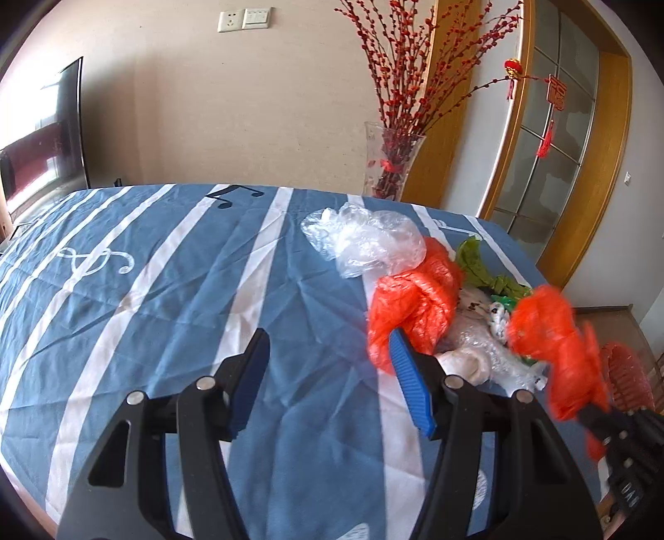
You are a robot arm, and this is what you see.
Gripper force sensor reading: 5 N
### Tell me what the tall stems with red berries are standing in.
The red-berried stems are standing in a clear glass vase.

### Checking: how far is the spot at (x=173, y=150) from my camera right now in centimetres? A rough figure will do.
73

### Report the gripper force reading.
5 N

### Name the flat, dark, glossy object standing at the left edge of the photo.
A TV or monitor screen

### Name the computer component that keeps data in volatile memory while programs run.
RAM

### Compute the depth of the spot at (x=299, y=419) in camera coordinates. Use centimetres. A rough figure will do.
15

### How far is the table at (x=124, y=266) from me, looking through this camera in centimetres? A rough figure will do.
24

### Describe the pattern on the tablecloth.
It is blue with white stripes and a few musical note designs.

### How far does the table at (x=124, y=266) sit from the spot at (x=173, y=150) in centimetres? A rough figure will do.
72

